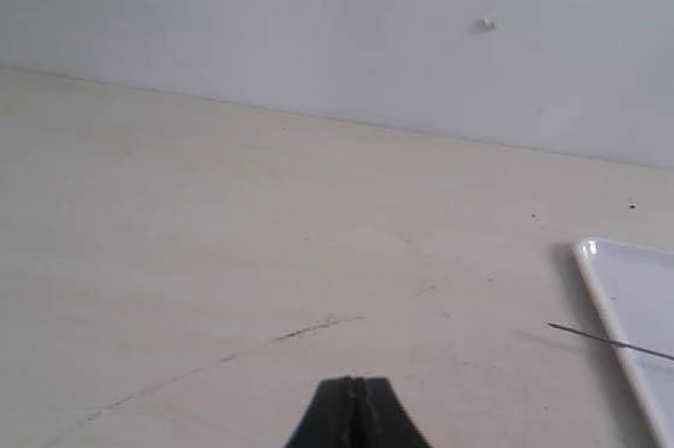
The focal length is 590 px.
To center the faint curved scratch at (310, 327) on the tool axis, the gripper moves 2.4 centimetres left and 10.3 centimetres down.
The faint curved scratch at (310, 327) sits 26.7 centimetres from the gripper's fingertips.
